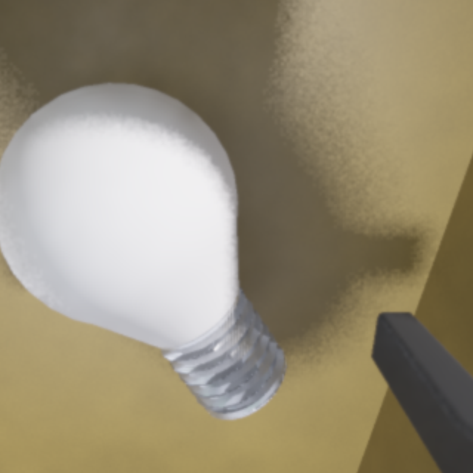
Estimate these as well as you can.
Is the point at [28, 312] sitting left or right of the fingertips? Left.
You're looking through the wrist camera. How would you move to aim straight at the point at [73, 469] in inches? Left by 1 inch; down by 4 inches.
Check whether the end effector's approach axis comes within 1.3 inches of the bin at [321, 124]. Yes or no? No.
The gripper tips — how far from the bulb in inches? About 1 inch.
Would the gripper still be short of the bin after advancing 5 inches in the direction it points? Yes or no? No.
